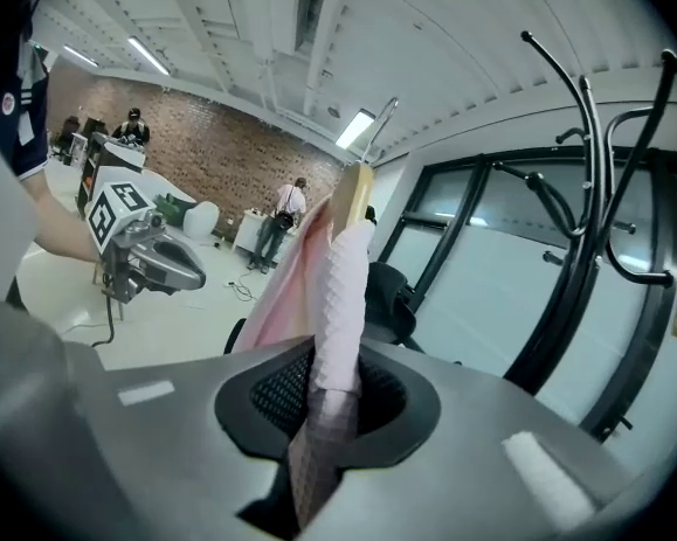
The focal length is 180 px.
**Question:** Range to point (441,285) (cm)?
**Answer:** 151.5 centimeters

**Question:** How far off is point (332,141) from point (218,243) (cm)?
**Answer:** 278.3 centimeters

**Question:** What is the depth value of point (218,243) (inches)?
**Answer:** 104.0 inches

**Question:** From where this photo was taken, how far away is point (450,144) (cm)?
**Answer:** 145.3 centimeters

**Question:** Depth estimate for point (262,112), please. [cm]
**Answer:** 234.7 centimeters

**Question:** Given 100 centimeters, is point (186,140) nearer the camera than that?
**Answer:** No

